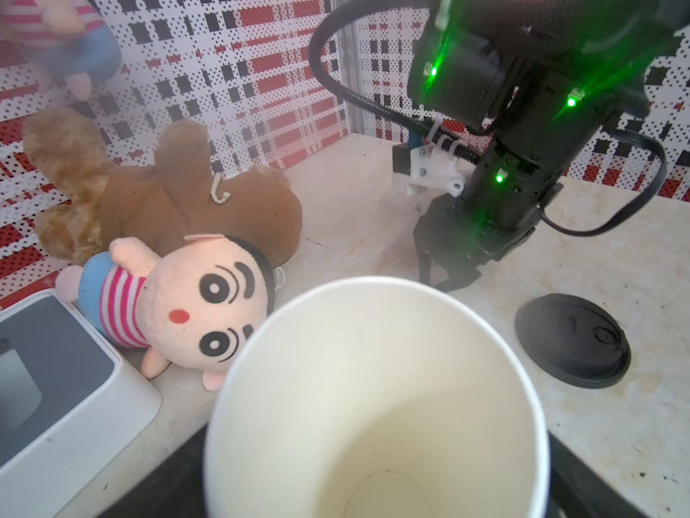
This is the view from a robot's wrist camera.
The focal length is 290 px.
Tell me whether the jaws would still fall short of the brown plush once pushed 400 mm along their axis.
no
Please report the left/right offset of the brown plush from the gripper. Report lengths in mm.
left: 218 mm
